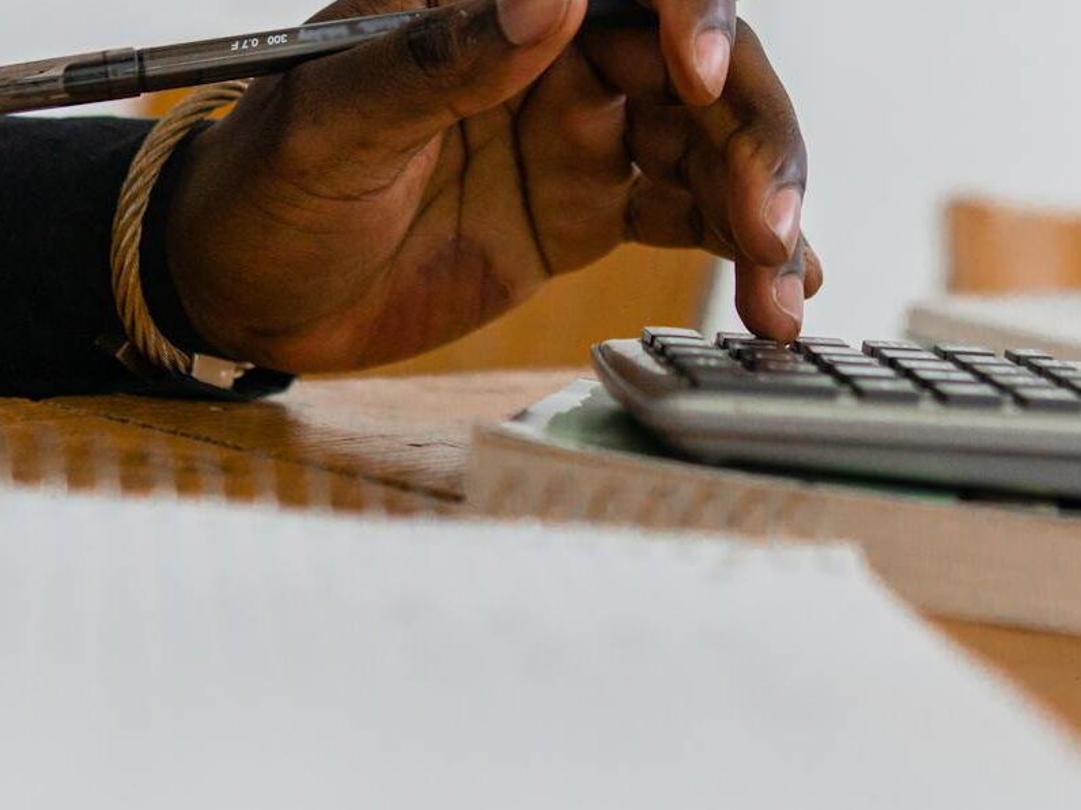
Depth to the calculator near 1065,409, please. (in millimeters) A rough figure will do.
465
